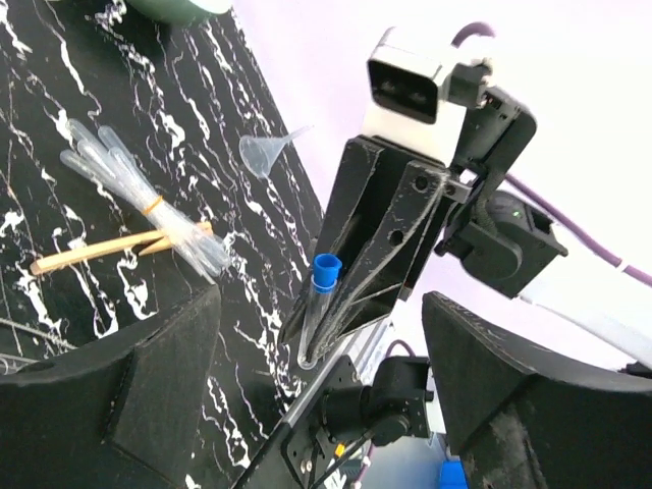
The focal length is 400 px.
Which object has the greater depth, the surface at [304, 266] or the surface at [257, 430]?
The surface at [304, 266].
Find the depth of the surface at [610, 172]. Say it as you would aloud.
Fifty-eight centimetres.
Can you tell if the surface at [583, 80] is closer to the camera than the surface at [118, 119]? (Y/N)
N.
Give me the range from the camera to the surface at [428, 17]. Say it as you would aloud.
Sixty centimetres.
Tell me how far into the scene the surface at [631, 345] sits, measured from the camera. Say it as you would aloud.
Thirty-two centimetres.
